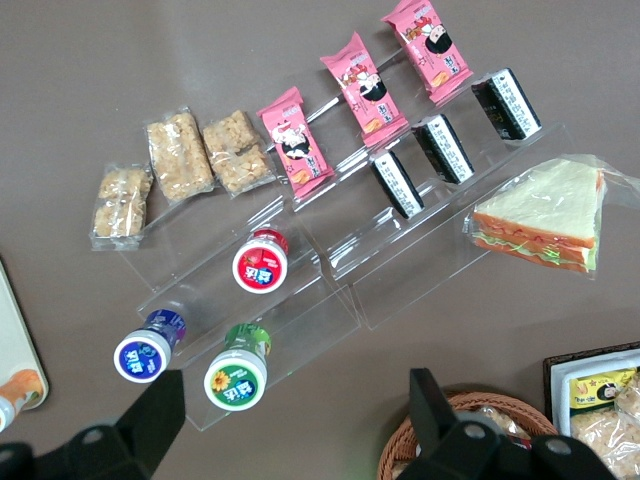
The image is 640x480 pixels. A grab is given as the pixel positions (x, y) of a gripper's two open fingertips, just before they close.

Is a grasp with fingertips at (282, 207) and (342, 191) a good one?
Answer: No

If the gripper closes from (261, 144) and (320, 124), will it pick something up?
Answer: Yes

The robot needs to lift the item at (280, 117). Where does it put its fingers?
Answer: [[273, 159], [321, 136]]

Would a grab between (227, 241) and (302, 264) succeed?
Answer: Yes

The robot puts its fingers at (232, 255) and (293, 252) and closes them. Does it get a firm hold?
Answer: Yes

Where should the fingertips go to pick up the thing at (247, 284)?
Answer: [[231, 245], [294, 275]]

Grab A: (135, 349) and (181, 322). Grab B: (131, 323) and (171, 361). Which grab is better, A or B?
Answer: B

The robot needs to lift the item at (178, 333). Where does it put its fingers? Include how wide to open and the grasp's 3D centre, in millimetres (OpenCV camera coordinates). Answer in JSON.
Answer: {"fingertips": [[124, 326], [172, 362]], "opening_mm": 68, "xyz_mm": [-200, 118, 435]}

